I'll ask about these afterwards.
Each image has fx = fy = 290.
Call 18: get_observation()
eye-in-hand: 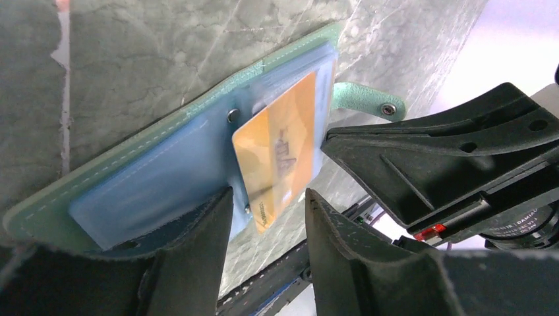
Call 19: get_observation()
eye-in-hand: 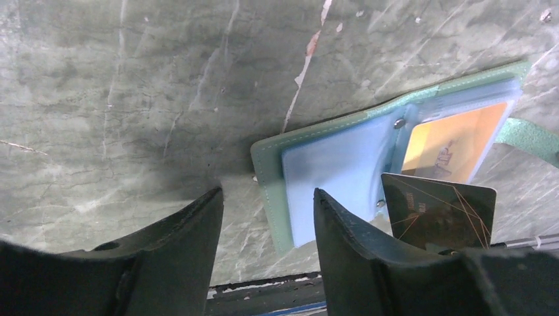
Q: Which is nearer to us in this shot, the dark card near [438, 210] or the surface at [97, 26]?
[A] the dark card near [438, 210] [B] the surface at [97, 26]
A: [B] the surface at [97, 26]
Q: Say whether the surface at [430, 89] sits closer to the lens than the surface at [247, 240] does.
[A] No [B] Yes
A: [B] Yes
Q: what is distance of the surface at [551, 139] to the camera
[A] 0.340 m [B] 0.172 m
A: [B] 0.172 m
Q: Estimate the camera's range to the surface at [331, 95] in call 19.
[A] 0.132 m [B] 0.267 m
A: [A] 0.132 m
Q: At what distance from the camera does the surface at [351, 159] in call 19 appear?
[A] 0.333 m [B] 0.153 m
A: [B] 0.153 m
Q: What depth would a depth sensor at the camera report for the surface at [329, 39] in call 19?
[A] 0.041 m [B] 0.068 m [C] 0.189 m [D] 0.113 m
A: [D] 0.113 m
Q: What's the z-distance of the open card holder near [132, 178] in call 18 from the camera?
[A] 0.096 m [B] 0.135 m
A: [A] 0.096 m
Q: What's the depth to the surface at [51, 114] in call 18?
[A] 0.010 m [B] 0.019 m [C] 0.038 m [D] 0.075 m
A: [D] 0.075 m
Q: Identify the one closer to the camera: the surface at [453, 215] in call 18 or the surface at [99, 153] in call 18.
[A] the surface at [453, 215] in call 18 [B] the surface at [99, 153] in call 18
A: [B] the surface at [99, 153] in call 18
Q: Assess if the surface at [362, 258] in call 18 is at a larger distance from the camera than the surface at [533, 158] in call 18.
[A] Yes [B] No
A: [B] No
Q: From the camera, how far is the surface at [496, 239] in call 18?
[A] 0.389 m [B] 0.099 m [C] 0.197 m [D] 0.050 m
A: [C] 0.197 m
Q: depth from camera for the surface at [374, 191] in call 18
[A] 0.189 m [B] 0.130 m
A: [A] 0.189 m
